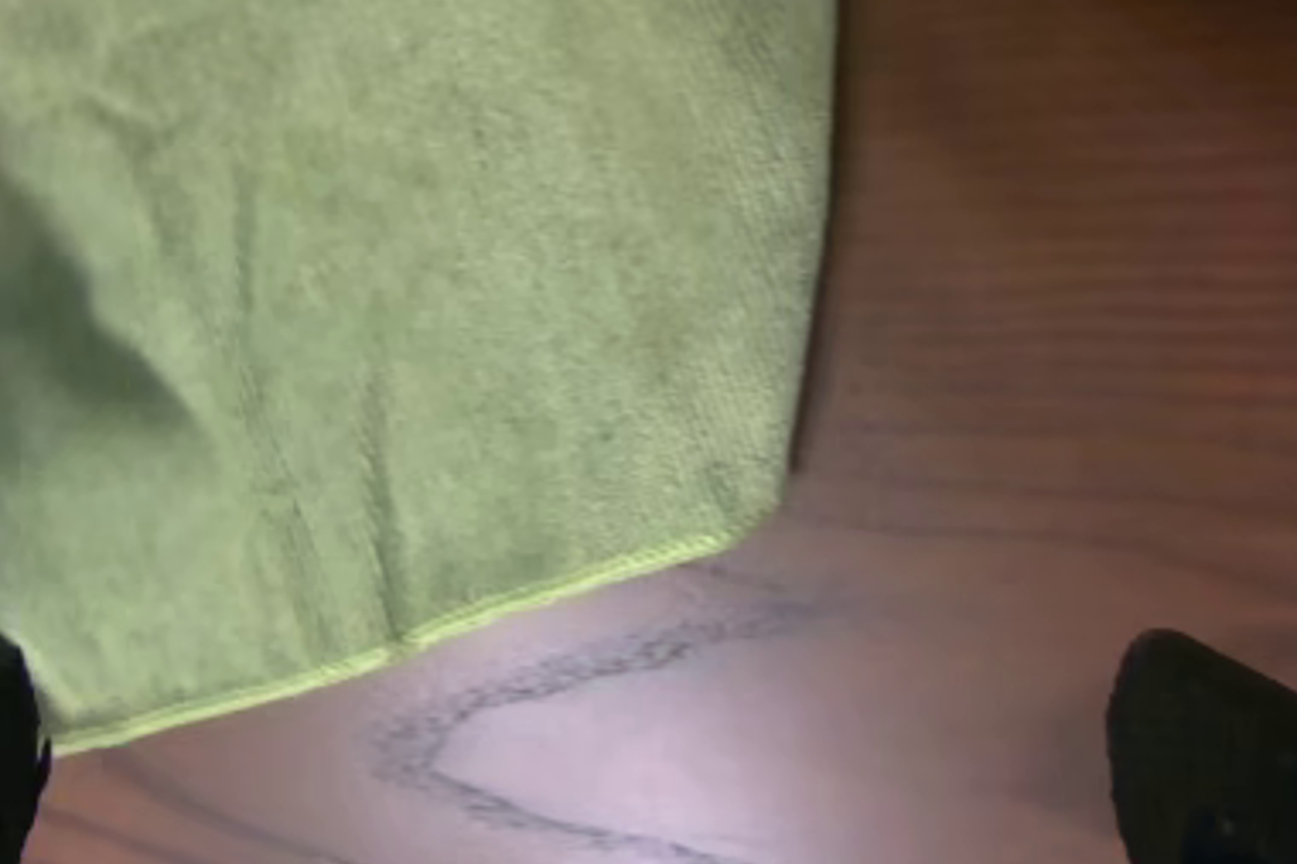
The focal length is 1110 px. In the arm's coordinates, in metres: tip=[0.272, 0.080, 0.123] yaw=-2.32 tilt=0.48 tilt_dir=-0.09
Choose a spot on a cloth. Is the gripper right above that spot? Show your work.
Cloth: at (261, 35)
Going straight down, the gripper lands at: (762, 464)
Error right in the picture ≈ -0.113 m
Error up in the picture ≈ 0.091 m
Picture right, in the arm's axes = (cos(yaw), sin(yaw)) = (cos(-2.32), sin(-2.32)) = (-0.681, -0.732)
Picture up, in the arm's axes = (-sin(yaw), cos(yaw)) = (0.732, -0.681)
Move = error right × picture right + error up × picture up = -0.113 × (-0.681, -0.732) + 0.091 × (0.732, -0.681) = (0.144, 0.021) m
Goal = tip + move = (0.272, 0.080) + (0.144, 0.021) = (0.416, 0.101) m
Length of the move = √(0.144² + 0.021²) = 0.146 m
Lined up (within 0.02 m)? 0.146 ≥ 0.02, so no
